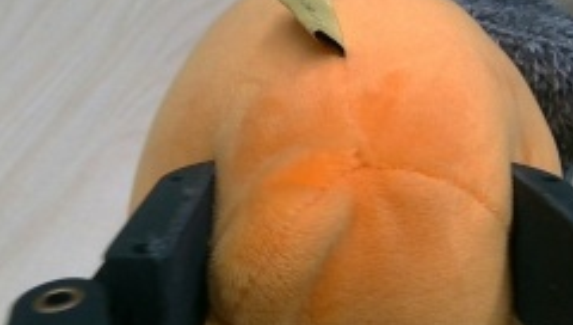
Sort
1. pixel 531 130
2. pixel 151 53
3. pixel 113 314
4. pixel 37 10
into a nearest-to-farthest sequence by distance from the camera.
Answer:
pixel 113 314, pixel 531 130, pixel 151 53, pixel 37 10

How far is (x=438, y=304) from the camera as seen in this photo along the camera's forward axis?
0.077 m

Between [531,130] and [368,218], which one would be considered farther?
[531,130]

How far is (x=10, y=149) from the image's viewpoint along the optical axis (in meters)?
0.235

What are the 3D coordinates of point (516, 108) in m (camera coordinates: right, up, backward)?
(0.045, 0.010, -0.098)

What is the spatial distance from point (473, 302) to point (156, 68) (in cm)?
22.5

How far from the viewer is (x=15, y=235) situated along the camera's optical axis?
206 mm

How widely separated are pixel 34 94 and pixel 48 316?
22.4cm

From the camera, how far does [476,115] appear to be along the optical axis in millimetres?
83

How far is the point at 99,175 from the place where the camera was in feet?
0.737

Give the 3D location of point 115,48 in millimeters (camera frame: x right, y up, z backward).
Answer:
(-91, 61, -281)

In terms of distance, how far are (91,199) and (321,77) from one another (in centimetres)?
16.0

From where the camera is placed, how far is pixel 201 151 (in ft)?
0.315

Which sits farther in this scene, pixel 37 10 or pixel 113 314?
pixel 37 10

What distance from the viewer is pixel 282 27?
9.4 centimetres

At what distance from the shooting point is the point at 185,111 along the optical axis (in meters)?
0.102

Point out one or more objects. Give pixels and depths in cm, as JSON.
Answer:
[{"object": "small tan tag", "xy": [318, 13], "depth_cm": 8.9}]
